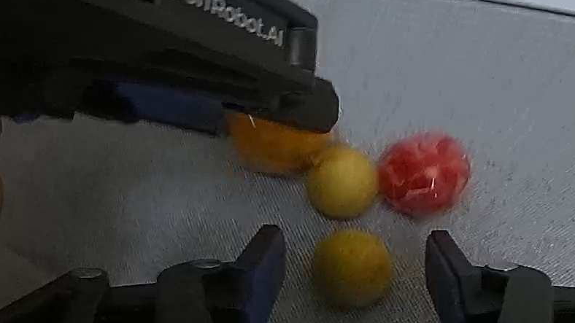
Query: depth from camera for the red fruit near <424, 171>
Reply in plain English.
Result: Around 0.187 m.
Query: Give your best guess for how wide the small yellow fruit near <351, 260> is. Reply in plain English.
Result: It measures about 0.026 m.
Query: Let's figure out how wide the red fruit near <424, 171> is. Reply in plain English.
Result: It measures about 0.033 m.
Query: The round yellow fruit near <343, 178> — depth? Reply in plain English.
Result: Somewhere near 0.191 m.
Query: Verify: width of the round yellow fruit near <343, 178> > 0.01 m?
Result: Yes
